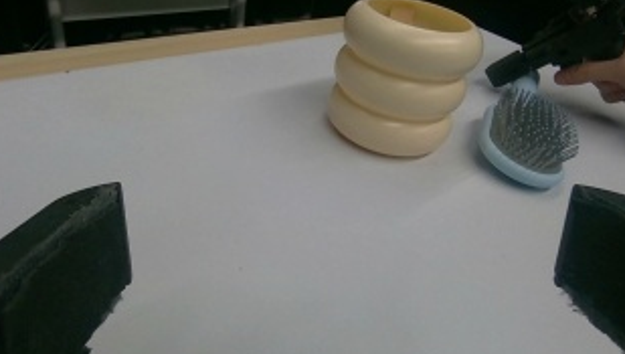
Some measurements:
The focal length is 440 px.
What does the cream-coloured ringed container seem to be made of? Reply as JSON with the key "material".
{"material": "plastic"}
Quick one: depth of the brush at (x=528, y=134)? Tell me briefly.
13.3 in, roughly.
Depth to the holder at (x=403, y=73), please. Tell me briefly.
Around 11.7 in.
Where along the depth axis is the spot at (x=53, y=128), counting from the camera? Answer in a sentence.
It's roughly 11.7 in from the lens.
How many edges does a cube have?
12 edges.
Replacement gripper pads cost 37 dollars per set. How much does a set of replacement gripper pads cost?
37 dollars.
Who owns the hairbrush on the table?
Can't tell from the photo.
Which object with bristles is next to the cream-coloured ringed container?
A light blue hairbrush.
